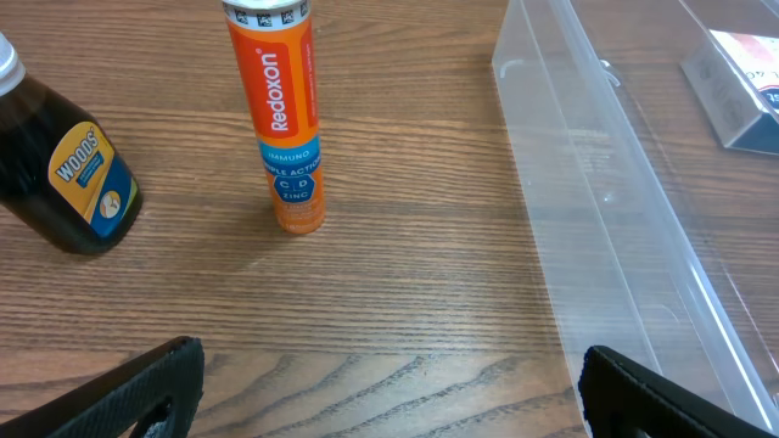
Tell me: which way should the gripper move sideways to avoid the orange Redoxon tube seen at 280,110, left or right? right
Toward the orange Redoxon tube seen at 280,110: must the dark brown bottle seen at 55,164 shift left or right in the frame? right
